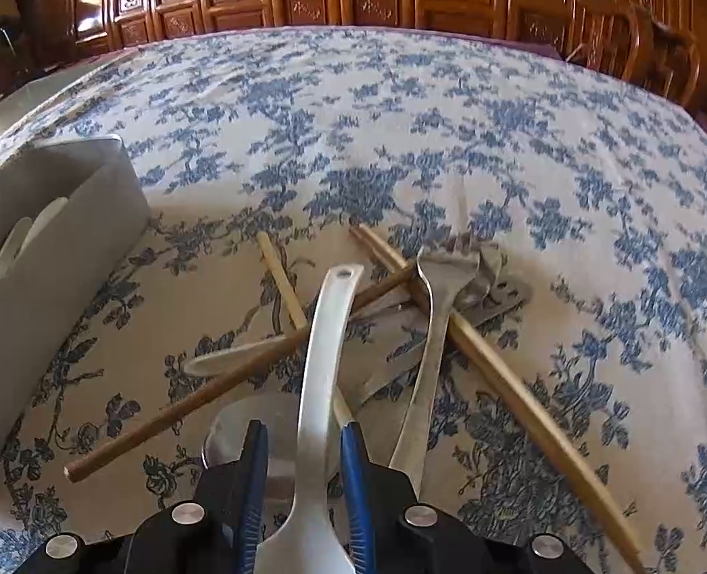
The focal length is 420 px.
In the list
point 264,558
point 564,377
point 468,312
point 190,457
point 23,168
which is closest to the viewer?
point 264,558

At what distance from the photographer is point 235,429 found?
0.438ft

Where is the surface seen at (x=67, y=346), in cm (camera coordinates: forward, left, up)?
(16.5, 13.7, -2.6)

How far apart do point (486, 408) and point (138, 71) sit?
62.0 cm

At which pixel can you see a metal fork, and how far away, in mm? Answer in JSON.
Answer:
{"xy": [435, 310], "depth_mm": 162}

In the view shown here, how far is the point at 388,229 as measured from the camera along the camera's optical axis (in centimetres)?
21.6

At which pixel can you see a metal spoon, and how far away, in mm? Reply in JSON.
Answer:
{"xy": [232, 425], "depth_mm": 134}

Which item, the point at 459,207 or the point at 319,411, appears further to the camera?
the point at 459,207

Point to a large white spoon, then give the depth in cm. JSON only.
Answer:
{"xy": [320, 364], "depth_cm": 13.0}

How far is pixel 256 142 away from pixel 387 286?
0.578 ft

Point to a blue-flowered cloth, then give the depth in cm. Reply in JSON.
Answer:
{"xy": [442, 135], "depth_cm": 29.2}

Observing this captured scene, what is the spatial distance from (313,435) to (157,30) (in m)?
1.627

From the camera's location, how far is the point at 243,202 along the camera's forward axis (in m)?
0.235

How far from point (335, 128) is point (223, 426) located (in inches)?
9.36

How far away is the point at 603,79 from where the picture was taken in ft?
1.551

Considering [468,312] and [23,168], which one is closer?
[468,312]

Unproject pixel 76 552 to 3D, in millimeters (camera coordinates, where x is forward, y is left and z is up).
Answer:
(52, 50, -48)

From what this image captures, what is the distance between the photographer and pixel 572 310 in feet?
0.586

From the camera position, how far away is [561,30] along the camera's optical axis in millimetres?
904

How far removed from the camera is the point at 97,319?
17.7 centimetres

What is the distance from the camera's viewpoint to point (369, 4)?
40.43 inches
